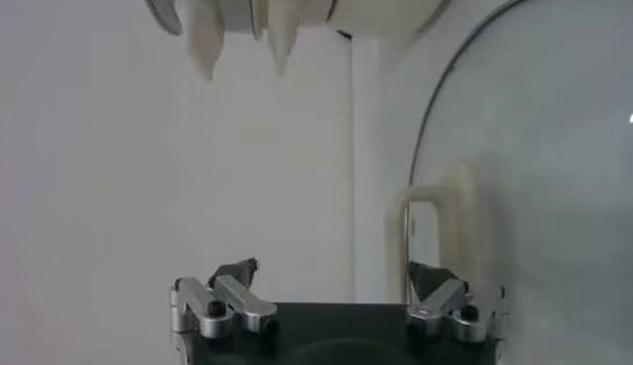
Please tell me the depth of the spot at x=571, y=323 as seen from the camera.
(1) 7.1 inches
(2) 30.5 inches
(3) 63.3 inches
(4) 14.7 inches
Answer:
1
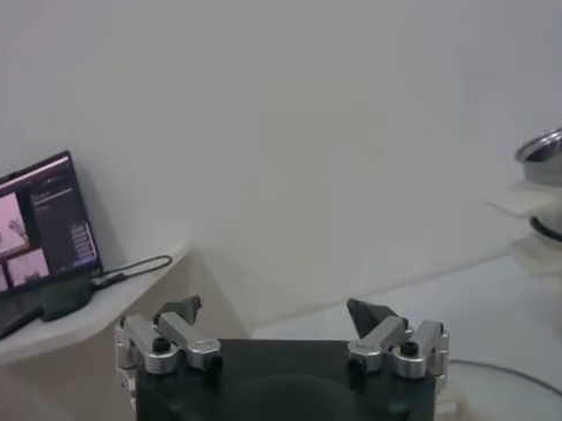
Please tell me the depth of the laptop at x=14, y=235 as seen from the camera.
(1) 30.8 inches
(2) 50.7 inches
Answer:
1
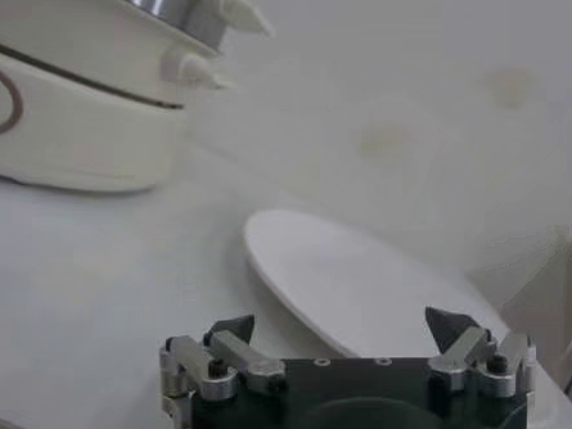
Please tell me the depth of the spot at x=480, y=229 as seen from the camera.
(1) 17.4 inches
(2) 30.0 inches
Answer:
2
